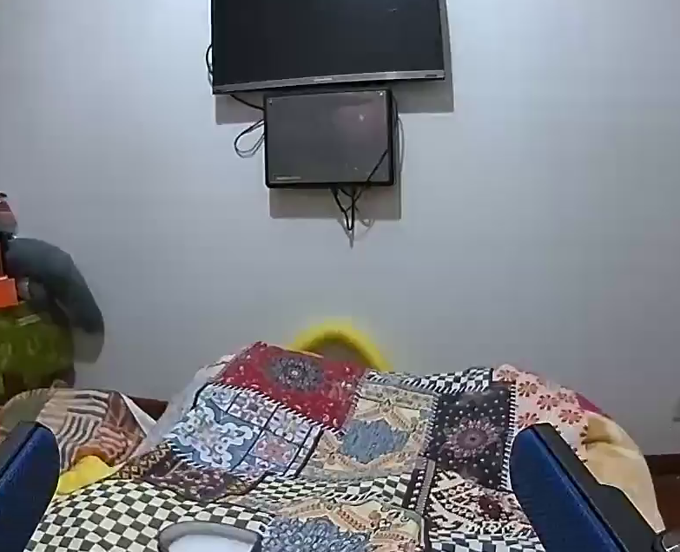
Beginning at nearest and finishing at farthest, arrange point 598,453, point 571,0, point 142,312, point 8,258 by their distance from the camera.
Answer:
point 598,453, point 571,0, point 8,258, point 142,312

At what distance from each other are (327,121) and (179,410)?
1.010 metres

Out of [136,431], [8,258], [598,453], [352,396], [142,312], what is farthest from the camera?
[142,312]

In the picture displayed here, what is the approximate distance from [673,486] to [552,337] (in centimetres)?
74.5

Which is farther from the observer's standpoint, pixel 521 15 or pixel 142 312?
pixel 142 312

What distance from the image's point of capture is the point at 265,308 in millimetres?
1767

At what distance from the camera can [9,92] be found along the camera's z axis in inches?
72.30

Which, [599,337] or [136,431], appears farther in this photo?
[599,337]

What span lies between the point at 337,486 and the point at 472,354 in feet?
3.658

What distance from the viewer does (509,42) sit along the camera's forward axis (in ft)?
4.846

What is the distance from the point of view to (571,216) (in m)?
1.526

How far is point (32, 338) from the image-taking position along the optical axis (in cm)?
164.9

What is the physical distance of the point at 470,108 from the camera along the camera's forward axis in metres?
1.534

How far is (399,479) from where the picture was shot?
64.8 centimetres

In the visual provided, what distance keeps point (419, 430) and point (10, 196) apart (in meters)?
1.881

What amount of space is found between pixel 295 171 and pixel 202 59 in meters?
0.533

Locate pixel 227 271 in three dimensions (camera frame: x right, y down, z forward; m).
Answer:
(-0.373, -0.016, 1.768)

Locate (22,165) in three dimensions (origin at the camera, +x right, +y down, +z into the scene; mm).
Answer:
(-1271, -456, 1863)

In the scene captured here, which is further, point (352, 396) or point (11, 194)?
point (11, 194)

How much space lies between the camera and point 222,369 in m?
0.964

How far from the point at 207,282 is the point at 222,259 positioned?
10.0cm

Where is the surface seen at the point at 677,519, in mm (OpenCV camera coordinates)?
(1110, 764, 1344)

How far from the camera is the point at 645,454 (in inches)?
62.76
